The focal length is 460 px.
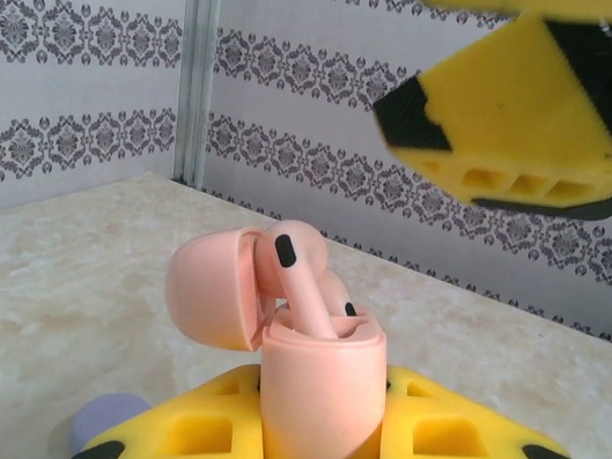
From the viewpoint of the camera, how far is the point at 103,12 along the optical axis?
57.5cm

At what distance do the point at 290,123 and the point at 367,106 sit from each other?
0.126 metres

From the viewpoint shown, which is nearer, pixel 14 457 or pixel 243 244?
pixel 243 244

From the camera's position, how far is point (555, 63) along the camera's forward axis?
4.48 inches

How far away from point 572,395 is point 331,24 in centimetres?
53.6

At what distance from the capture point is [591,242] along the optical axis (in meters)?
0.561

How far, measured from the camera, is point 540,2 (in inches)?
2.55

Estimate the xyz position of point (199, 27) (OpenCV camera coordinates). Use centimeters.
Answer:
(-16.4, -31.3, 70.4)

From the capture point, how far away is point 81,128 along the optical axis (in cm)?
60.2

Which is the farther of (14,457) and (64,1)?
(64,1)

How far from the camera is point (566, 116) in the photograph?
4.30 inches

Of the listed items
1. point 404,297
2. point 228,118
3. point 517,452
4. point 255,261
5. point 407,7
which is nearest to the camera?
point 517,452

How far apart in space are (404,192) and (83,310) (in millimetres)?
440

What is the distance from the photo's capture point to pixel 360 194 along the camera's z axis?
2.248ft

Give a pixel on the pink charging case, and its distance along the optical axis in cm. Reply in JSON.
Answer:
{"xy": [321, 411], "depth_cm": 6.4}

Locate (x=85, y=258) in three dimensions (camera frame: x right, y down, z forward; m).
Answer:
(-0.229, 0.030, 0.476)

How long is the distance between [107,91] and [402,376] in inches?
25.38

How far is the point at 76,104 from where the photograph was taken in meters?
0.585
